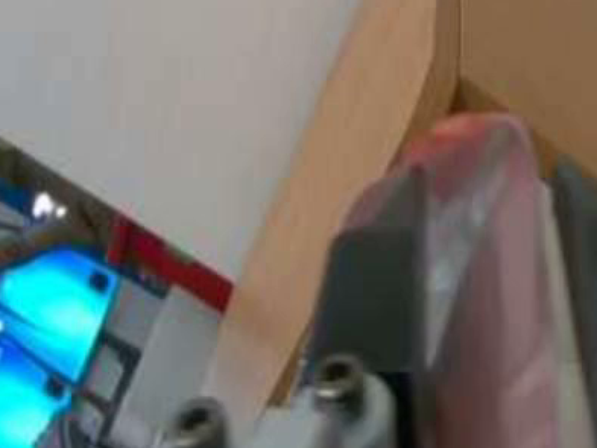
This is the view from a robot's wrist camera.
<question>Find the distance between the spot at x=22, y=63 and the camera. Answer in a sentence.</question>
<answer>Looking through the camera, the spot at x=22, y=63 is about 29in away.</answer>
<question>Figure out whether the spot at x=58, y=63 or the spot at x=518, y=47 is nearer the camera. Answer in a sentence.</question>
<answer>Comparing the spot at x=518, y=47 and the spot at x=58, y=63, the smaller distance from the camera belongs to the spot at x=518, y=47.</answer>
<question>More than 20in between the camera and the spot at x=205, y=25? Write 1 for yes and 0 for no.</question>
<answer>1</answer>
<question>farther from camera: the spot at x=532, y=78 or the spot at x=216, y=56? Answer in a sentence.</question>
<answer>Out of the spot at x=532, y=78 and the spot at x=216, y=56, the one further from the camera is the spot at x=216, y=56.</answer>
